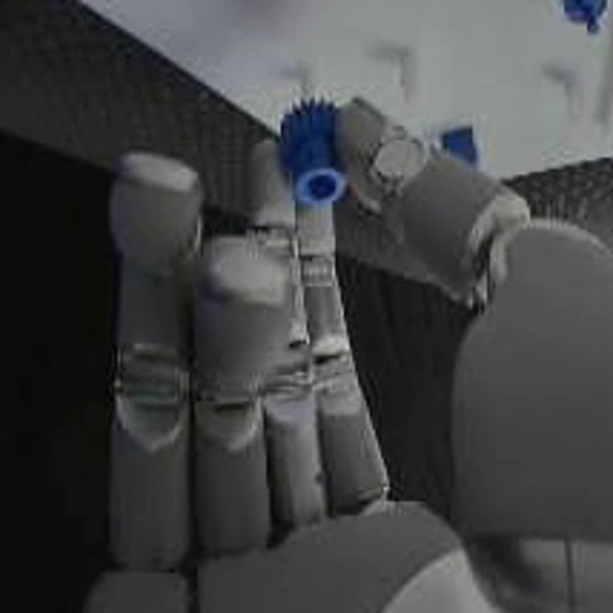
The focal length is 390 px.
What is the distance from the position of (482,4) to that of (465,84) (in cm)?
4.6

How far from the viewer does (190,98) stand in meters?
0.168

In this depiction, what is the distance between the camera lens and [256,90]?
0.519ft

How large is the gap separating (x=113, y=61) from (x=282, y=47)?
0.232 feet

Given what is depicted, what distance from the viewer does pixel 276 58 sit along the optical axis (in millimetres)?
140

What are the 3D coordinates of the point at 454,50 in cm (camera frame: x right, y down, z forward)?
(5.5, -8.1, 13.0)

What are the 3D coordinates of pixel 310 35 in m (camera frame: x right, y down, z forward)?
(-0.001, -0.078, 0.128)

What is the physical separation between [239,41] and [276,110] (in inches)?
1.77

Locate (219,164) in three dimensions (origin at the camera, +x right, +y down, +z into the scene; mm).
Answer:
(-55, -68, 231)

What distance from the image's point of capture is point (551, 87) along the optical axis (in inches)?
5.61

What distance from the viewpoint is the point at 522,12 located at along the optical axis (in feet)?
0.346

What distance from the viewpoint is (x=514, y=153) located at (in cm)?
20.8

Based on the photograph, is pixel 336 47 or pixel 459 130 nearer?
pixel 336 47

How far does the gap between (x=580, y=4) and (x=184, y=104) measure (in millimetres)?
164

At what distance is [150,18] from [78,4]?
2.7 centimetres

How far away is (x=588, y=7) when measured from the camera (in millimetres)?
78

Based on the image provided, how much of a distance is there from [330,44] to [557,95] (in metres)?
0.112

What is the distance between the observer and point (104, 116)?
0.569 feet

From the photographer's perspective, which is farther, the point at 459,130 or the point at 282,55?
the point at 459,130

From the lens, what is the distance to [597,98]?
0.471 feet
